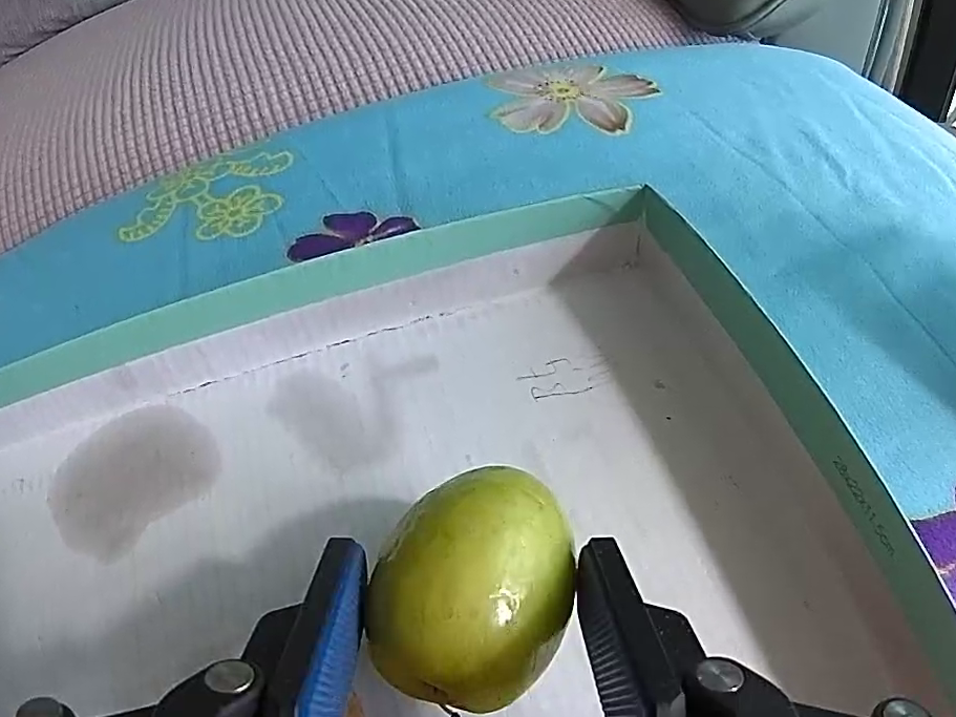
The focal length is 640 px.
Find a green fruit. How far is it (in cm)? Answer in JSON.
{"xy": [470, 586], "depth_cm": 10.4}
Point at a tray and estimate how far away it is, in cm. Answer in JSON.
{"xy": [173, 463], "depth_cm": 17.2}
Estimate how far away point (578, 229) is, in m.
0.191
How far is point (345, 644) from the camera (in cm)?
9.6
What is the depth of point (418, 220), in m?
0.228
